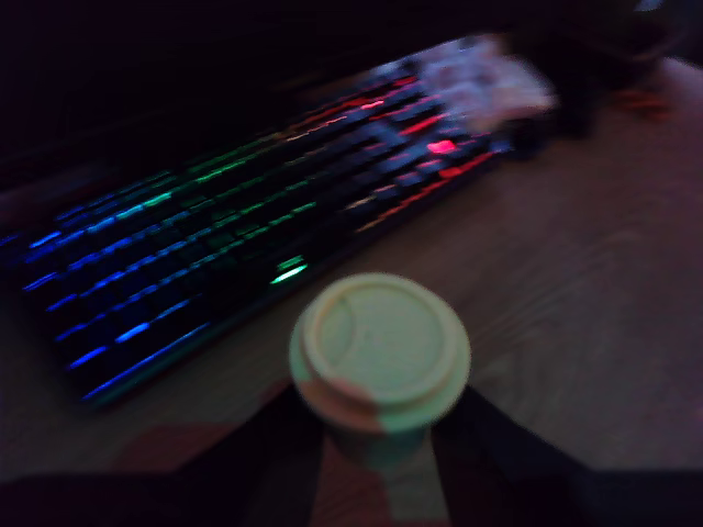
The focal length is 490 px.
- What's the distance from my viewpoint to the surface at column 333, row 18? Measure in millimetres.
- 275 millimetres
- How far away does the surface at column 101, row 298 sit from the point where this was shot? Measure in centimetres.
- 27.0 centimetres
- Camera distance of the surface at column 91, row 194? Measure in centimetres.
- 30.9 centimetres
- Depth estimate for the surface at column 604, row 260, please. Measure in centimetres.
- 37.2 centimetres
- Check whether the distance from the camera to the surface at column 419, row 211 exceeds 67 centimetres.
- no
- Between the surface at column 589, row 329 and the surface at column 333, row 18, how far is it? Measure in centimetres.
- 25.1 centimetres
